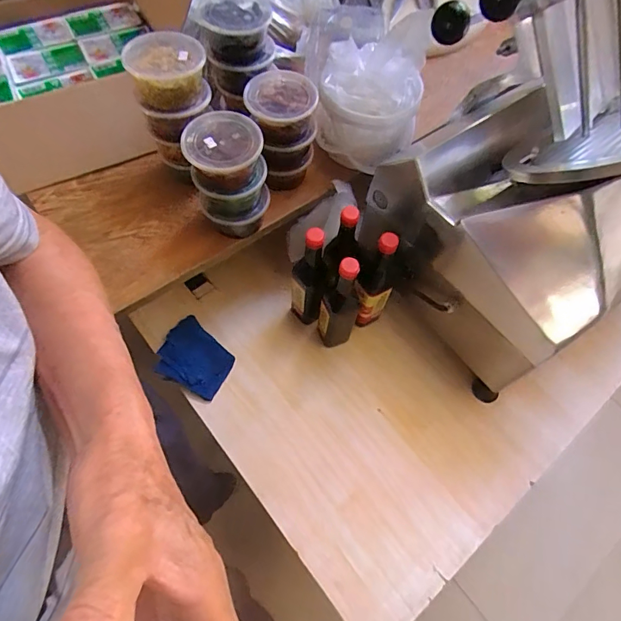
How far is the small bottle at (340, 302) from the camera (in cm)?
74.8
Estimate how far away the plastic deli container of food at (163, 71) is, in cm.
63.5
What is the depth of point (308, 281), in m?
0.74
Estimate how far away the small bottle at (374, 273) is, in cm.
78.0
